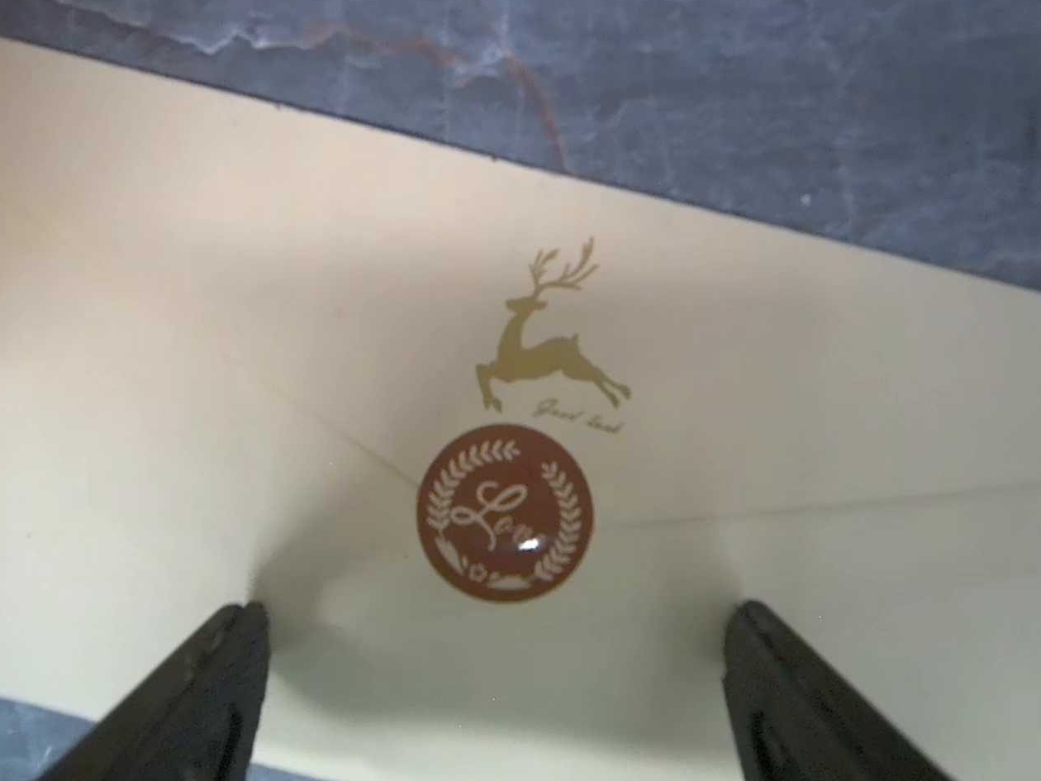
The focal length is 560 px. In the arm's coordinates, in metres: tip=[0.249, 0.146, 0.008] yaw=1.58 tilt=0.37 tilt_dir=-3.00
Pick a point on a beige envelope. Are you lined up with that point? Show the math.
Beige envelope: at (144, 381)
Going straight down, the gripper lands at: (497, 620)
Offset right in the picture ≈ -0.062 m
Offset up in the picture ≈ 0.040 m
Picture right, in the arm's axes = (cos(yaw), sin(yaw)) = (cos(1.58), sin(1.58)) = (-0.009, 1.000)
Picture up, in the arm's axes = (-sin(yaw), cos(yaw)) = (-1.000, -0.009)
Move = offset right × picture right + offset up × picture up = -0.062 × (-0.009, 1.000) + 0.040 × (-1.000, -0.009) = (-0.039, -0.062) m
Goal = tip + move = (0.249, 0.146) + (-0.039, -0.062) = (0.210, 0.084) m
Distance to move = √((-0.039)² + (-0.062)²) = 0.073 m
Lined up (within 0.02 m)? 0.073 ≥ 0.02, so no
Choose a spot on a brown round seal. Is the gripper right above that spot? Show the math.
Brown round seal: at (504, 514)
Going straight down, the gripper lands at: (497, 620)
Offset right in the picture ≈ 0.001 m
Offset up in the picture ≈ 0.018 m
Picture right, in the arm's axes = (cos(yaw), sin(yaw)) = (cos(1.58), sin(1.58)) = (-0.009, 1.000)
Picture up, in the arm's axes = (-sin(yaw), cos(yaw)) = (-1.000, -0.009)
Move = offset right × picture right + offset up × picture up = 0.001 × (-0.009, 1.000) + 0.018 × (-1.000, -0.009) = (-0.018, 0.001) m
Goal = tip + move = (0.249, 0.146) + (-0.018, 0.001) = (0.231, 0.147) m
Distance to move = √((-0.018)² + 0.001²) = 0.018 m
Lined up (within 0.02 m)? 0.018 < 0.02, so yes
